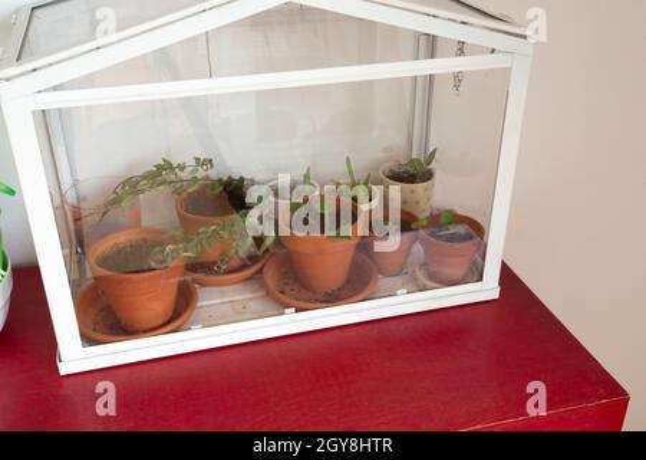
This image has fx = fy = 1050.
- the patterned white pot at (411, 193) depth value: 114.4 cm.
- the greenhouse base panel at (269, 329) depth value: 109.6 cm.
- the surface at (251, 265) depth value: 112.5 cm.
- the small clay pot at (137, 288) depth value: 105.7 cm.
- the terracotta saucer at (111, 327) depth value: 107.6 cm.
